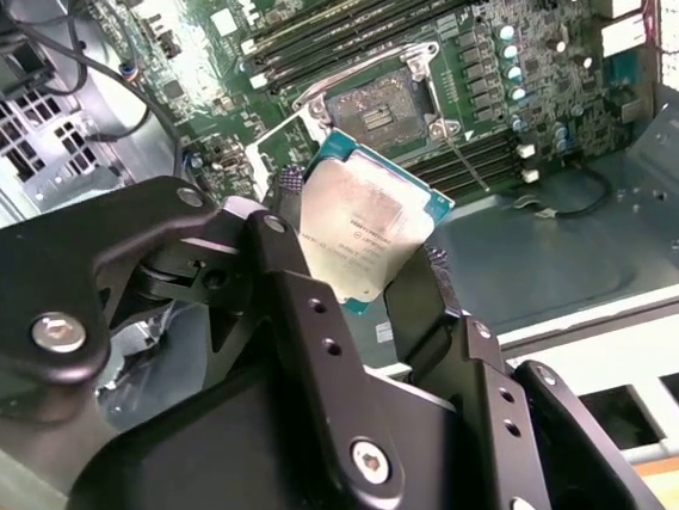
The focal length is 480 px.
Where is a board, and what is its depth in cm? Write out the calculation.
Pixel: (233, 54)
Endpoints: (150, 92), (635, 92)
Size in the image = 635 - 150 = 485 px
Actual size ~ 32.1 cm
Distance from the camera = focal length * actual size / size in the image = 480 * 32.1 / 485 = 31.8 cm
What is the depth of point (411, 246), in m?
0.150
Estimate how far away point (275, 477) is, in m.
0.062
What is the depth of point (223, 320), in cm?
10.8
